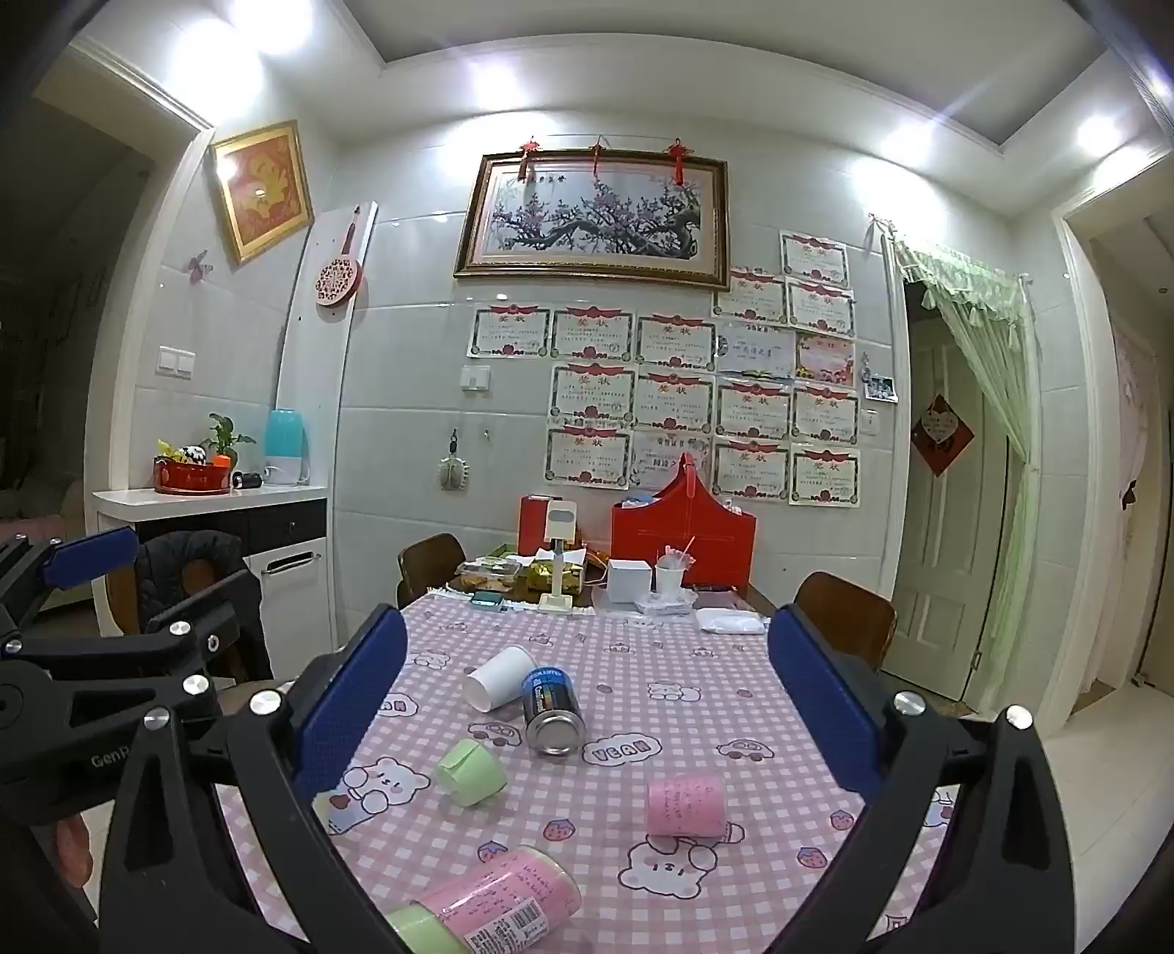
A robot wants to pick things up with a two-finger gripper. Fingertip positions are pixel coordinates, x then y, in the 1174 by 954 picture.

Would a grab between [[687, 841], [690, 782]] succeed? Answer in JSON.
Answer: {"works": true}

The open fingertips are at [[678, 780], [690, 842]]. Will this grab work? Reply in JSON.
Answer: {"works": true}

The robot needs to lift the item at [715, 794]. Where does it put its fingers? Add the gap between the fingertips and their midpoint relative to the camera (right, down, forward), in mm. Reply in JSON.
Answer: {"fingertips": [[636, 808], [731, 818]], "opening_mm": 84, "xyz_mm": [85, 287, 304]}

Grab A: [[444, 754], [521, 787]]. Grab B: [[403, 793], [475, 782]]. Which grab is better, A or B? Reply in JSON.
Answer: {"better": "A", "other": "finger_hits_object"}

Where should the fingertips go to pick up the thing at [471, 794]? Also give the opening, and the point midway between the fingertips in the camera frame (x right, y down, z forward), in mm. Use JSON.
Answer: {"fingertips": [[430, 768], [513, 783]], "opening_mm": 78, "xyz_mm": [-104, 272, 340]}

